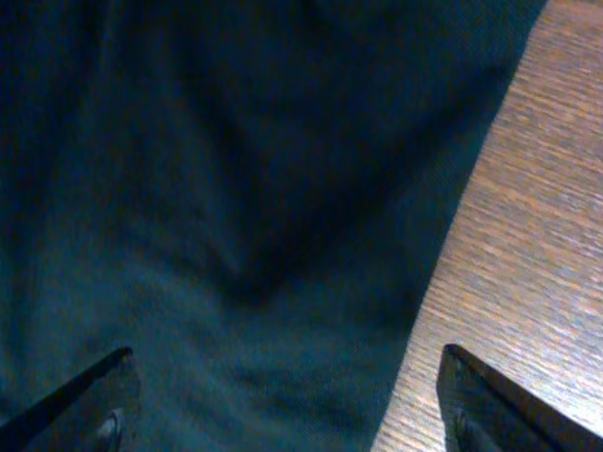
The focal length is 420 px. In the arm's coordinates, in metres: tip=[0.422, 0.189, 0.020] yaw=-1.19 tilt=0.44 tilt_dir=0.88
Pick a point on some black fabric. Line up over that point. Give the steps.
Black fabric: at (177, 155)
Where the gripper would land: (309, 329)
Offset right in the picture ~ -0.040 m
Offset up in the picture ~ 0.051 m
Picture right, in the arm's axes = (cos(yaw), sin(yaw)) = (cos(-1.19), sin(-1.19)) = (0.372, -0.928)
Picture up, in the arm's axes = (-sin(yaw), cos(yaw)) = (0.928, 0.372)
Move = offset right * picture right + offset up * picture up = -0.040 * (0.372, -0.928) + 0.051 * (0.928, 0.372) = (0.032, 0.056) m
New position = tip + move = (0.422, 0.189) + (0.032, 0.056) = (0.454, 0.245) m
Length of the move = sqrt(0.032**2 + 0.056**2) = 0.064 m
Lined up before the move (within 0.02 m)? 0.064 >= 0.02, so no
